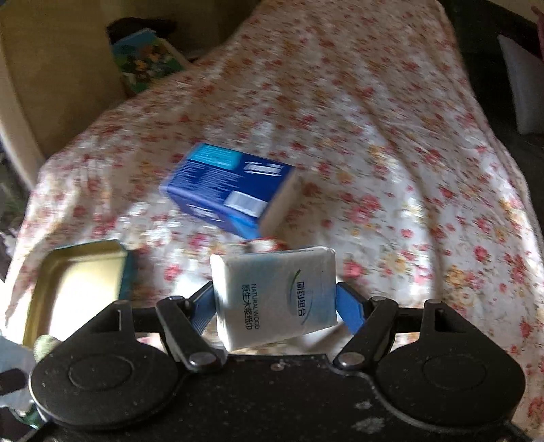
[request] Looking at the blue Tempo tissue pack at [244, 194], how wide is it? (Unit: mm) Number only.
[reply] 94
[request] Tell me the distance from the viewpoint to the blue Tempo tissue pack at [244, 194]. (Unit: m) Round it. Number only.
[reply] 0.26
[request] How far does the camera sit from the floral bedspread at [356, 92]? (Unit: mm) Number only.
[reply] 488
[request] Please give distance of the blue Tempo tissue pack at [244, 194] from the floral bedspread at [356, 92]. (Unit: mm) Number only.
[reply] 397
